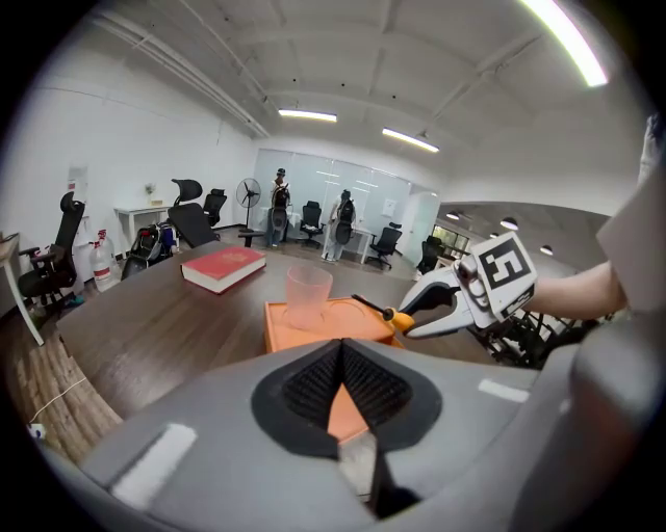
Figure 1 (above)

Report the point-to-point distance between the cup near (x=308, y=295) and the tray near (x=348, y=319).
0.4 feet.

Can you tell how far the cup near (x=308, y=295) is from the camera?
0.8 feet.

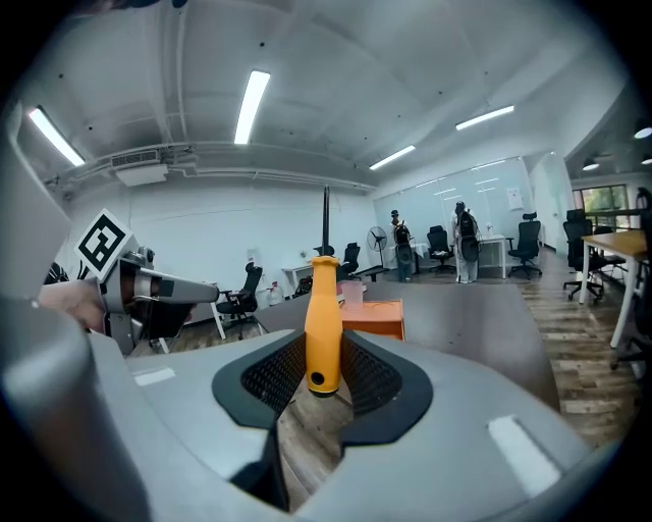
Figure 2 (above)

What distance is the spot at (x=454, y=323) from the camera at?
1.3 feet.

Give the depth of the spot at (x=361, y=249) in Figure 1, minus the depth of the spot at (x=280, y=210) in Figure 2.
3.0 feet.

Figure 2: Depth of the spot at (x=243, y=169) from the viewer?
7.9 feet.

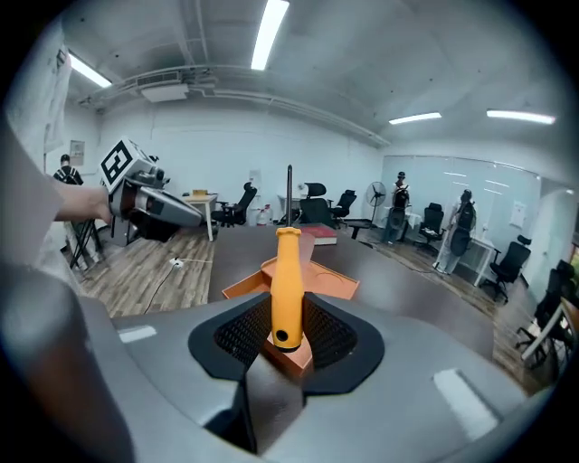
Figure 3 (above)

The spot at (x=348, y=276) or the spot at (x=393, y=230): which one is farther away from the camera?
The spot at (x=393, y=230).

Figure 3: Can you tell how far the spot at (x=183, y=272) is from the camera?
4.5 feet.

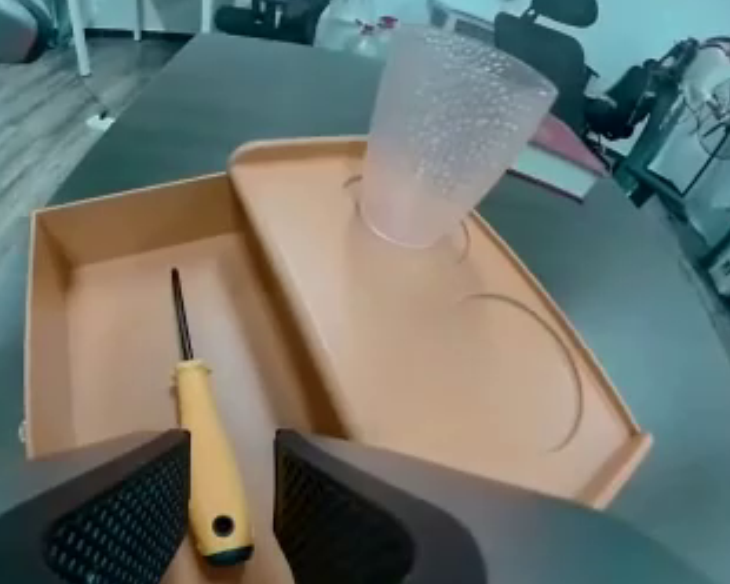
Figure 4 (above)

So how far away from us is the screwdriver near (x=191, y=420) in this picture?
0.5 feet.

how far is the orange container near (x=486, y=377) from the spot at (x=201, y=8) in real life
10.8 feet.

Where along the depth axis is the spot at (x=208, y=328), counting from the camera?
0.6 feet.

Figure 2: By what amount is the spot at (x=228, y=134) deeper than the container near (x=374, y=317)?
5.6 feet.

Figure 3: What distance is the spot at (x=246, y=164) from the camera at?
9.0 feet.

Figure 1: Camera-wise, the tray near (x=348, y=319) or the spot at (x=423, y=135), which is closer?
The tray near (x=348, y=319).

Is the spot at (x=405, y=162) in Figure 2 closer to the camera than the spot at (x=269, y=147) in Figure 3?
No.

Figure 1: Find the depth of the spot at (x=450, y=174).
12.0 feet.

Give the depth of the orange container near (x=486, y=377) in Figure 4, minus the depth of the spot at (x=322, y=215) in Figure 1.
-13.0 feet.

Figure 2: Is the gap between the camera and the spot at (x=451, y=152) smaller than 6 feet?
No.

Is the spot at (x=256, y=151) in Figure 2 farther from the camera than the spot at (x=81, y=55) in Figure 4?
Yes.

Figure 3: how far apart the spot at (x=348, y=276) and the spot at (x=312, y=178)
10.6 feet.

